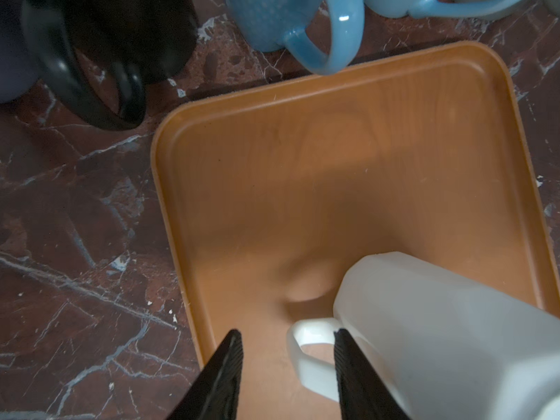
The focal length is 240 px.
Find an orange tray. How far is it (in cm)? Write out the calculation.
Pixel: (309, 172)
Edge pixels: (181, 280), (538, 195)
Apparent size = √((538 − 181)² + (280 − 195)²) = 367 px
Actual size ≈ 27.2 cm
Distance = focal length × actual size / apparent size = 240 × 27.2 / 367 = 17.8 cm
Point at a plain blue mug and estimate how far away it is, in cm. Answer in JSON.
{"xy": [272, 22], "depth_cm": 13.5}
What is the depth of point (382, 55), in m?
0.185
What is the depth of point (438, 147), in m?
0.185
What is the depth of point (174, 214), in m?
0.162
